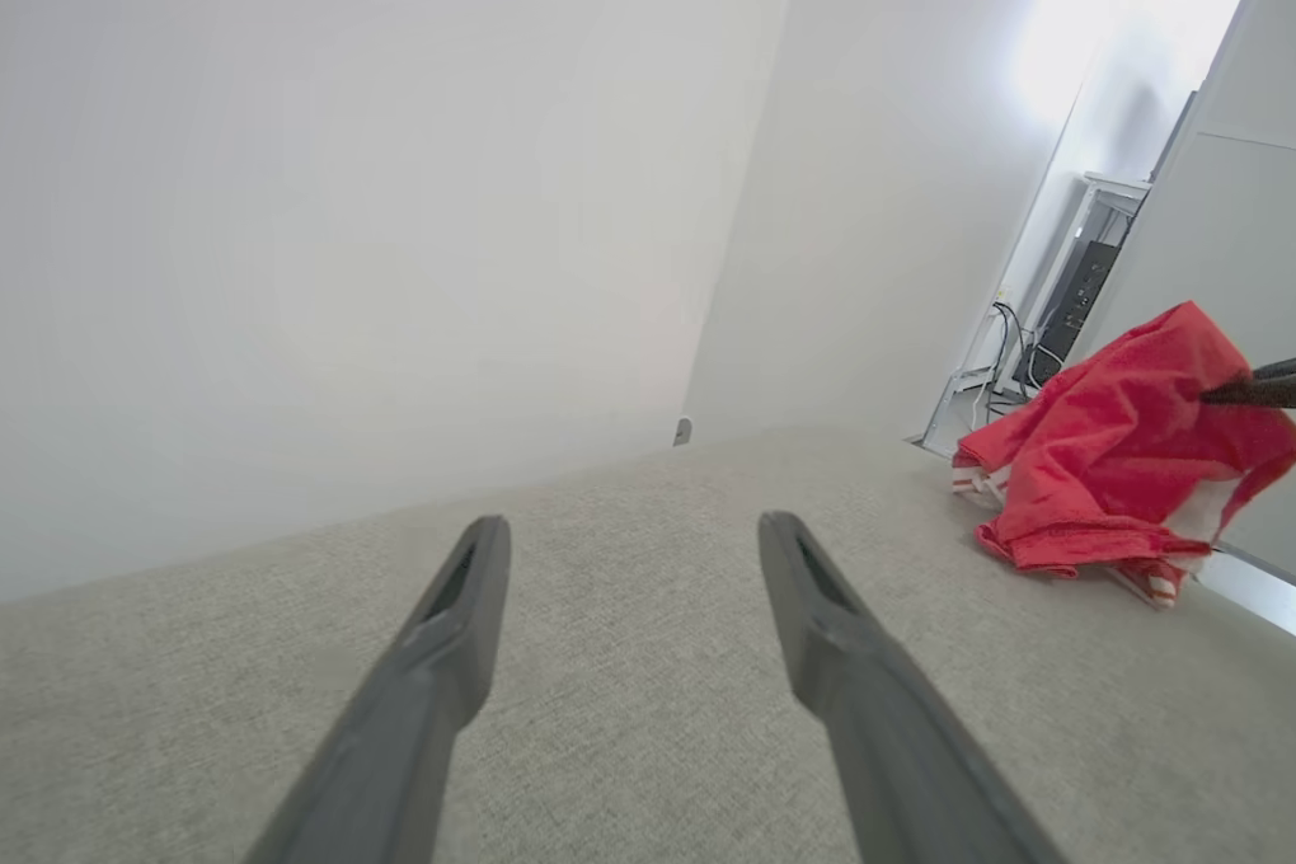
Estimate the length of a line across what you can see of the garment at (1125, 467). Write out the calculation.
Actual size ≈ 14.3 cm
Edge pixels: (1053, 377), (1201, 560)
Size in the image = √((1201 - 1053)² + (560 - 377)²) = 235 px
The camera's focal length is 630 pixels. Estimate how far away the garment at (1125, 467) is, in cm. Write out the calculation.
Depth = focal length × actual size / size in the image = 630 × 14.3 / 235 = 38.3 cm
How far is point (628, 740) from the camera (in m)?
0.20
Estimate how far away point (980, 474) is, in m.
0.45
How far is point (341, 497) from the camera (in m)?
0.45
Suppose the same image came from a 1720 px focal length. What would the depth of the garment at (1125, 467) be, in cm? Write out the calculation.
Depth = focal length × actual size / size in the image = 1720 × 14.3 / 235 = 104.7 cm
